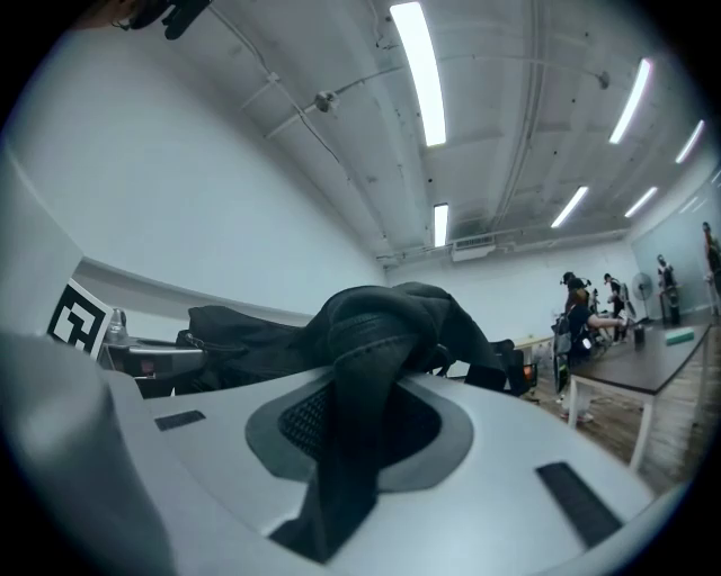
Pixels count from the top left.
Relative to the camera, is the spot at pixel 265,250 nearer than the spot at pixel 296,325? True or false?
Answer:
True.
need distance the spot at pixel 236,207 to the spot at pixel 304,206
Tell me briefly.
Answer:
~86 centimetres
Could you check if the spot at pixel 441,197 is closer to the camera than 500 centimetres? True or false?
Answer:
True.
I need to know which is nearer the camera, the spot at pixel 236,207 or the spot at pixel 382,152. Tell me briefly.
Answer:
The spot at pixel 236,207, I think.
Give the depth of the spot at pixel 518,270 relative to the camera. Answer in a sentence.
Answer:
The camera is 315 centimetres from the spot at pixel 518,270.
